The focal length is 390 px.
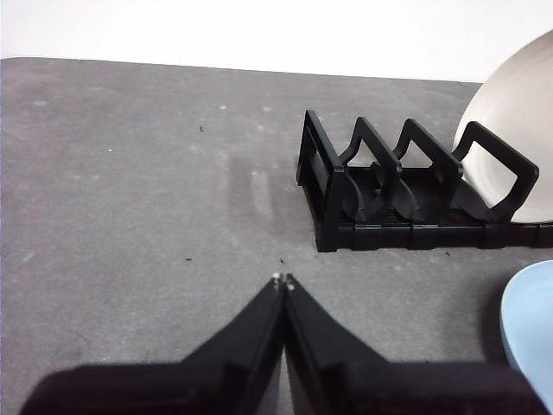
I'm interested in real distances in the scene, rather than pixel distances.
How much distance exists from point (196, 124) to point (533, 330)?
418 mm

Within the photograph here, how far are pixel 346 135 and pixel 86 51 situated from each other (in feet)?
1.58

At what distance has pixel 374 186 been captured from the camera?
397 mm

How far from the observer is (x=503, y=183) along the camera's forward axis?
37.4cm

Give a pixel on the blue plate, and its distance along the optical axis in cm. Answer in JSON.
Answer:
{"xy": [530, 328], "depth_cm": 27.4}

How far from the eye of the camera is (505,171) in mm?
381

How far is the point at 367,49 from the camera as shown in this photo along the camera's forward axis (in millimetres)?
755

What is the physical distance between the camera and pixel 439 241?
0.34 meters

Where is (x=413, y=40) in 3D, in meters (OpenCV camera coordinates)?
(0.250, -0.322, 0.755)

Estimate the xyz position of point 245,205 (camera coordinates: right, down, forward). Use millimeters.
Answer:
(-35, -3, 371)

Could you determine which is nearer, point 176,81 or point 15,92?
point 15,92

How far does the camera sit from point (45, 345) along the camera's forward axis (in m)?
0.23

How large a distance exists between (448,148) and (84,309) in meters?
0.48

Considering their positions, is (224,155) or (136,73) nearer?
(224,155)

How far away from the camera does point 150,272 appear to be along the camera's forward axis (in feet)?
0.95

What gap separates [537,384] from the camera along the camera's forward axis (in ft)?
0.78

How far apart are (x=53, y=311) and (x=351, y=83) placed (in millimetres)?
619

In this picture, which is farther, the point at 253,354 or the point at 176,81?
the point at 176,81
